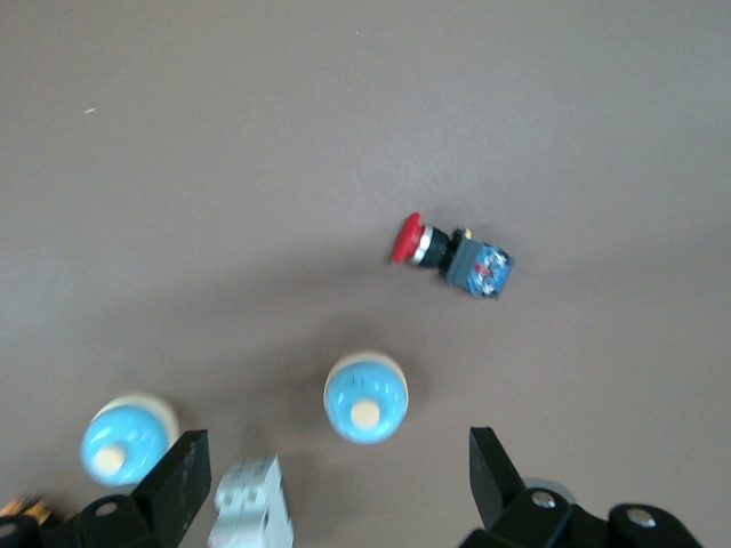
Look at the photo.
Input: Is it the case that the surface at (x=543, y=531) is closer to the camera than the surface at (x=272, y=99)? Reply YES or NO.
Output: YES.
Input: Distance from the surface at (x=545, y=219) to the surface at (x=588, y=260)? In m, please. Tell me briefly.
Output: 0.045 metres or so.
Input: depth of the surface at (x=185, y=341)
In m, please. Answer in a sentence.
Output: The surface at (x=185, y=341) sits about 0.339 metres away.
Input: How far is the surface at (x=303, y=444) from me, looking through this camera? In m, please. Tell me briefly.
Output: Roughly 0.348 metres from the viewpoint.
Input: I want to know how far the surface at (x=455, y=86) is from the camera. In m, please. Answer in a sentence.
Output: The depth is 0.313 metres.
Input: how far away is the surface at (x=545, y=219) from the camera in this shot
In m, please. Answer in a sentence.
Output: It's 0.324 metres away.
Input: Tell me the distance from the camera to the surface at (x=588, y=260). In m, please. Answer in a sentence.
Output: The surface at (x=588, y=260) sits about 0.327 metres away.
